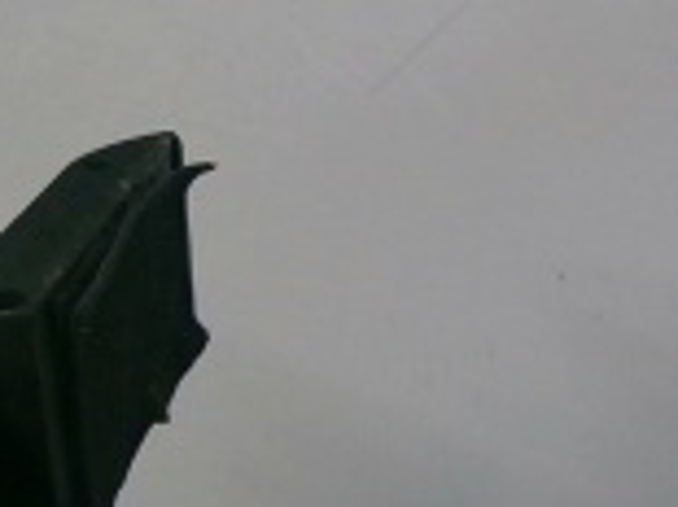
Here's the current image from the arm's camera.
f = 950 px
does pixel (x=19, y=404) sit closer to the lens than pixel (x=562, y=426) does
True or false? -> true
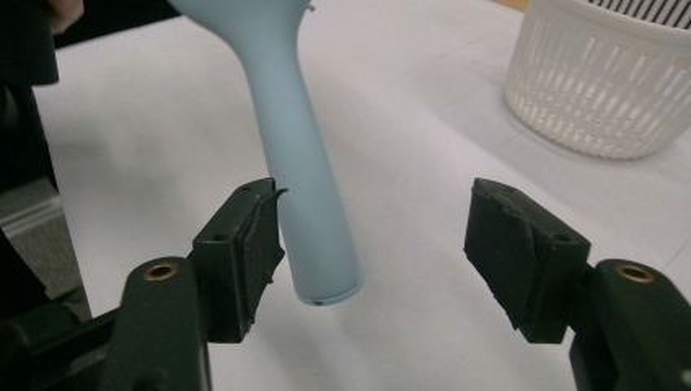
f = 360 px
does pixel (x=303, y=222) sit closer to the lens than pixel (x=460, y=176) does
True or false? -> true
